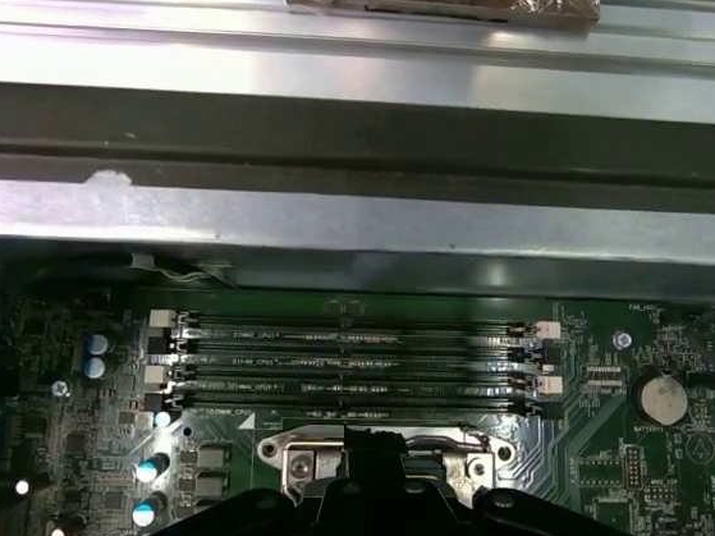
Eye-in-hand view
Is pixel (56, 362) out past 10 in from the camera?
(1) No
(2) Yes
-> 1
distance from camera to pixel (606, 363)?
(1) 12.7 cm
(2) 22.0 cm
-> 2
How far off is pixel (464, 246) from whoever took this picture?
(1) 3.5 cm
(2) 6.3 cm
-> 2
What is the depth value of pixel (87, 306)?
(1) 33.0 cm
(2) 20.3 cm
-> 2
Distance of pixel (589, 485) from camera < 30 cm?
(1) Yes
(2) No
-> 1
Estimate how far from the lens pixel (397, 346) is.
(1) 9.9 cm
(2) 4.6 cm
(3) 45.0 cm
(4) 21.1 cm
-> 4
